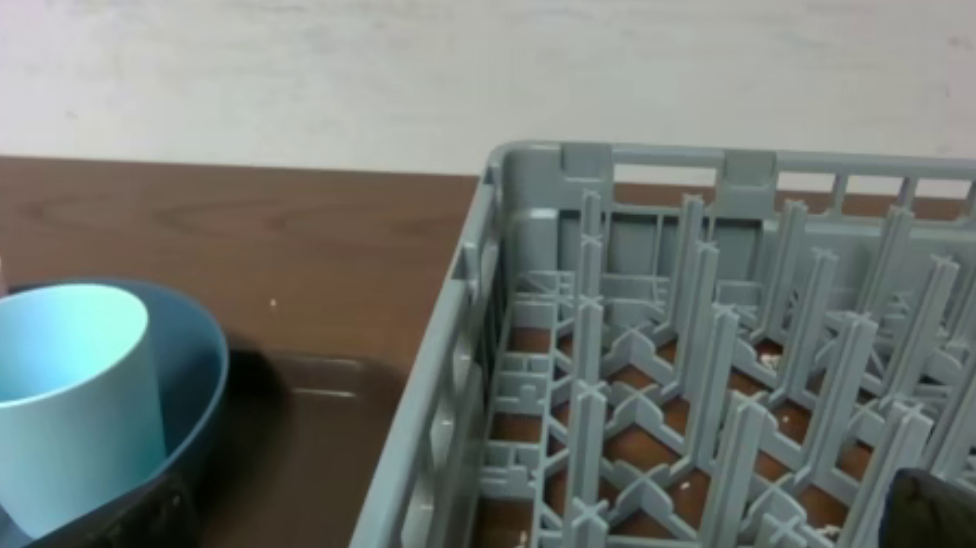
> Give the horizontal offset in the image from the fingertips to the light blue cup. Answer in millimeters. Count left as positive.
+199
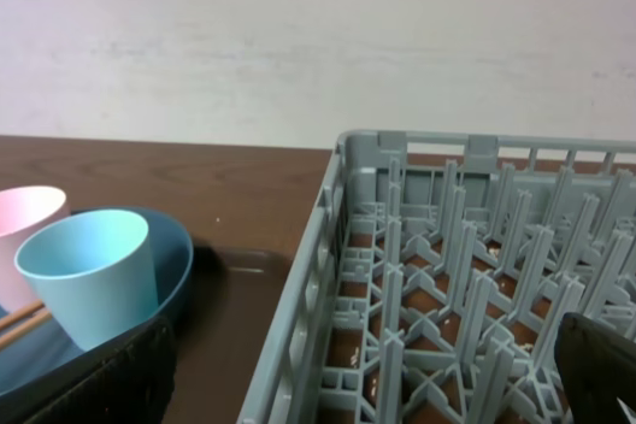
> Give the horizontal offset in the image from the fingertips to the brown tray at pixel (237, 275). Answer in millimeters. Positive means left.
+112
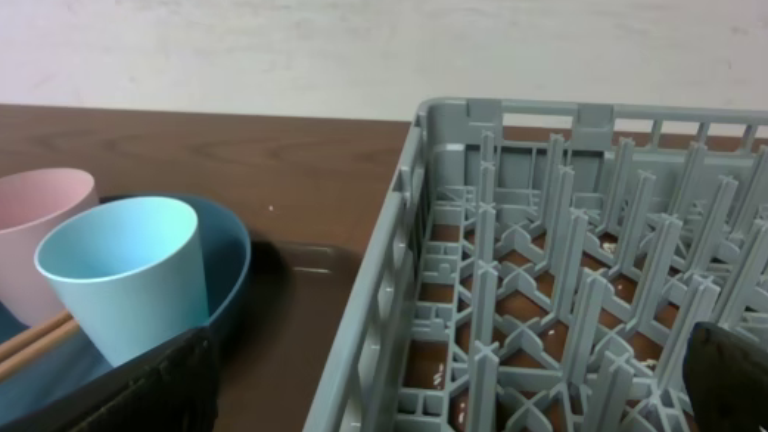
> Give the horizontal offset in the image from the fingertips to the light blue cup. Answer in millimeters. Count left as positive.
+194
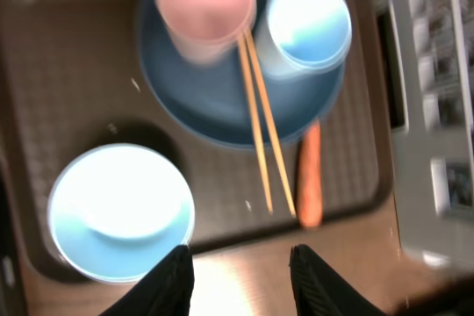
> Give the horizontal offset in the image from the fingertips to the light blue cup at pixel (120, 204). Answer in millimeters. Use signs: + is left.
+119
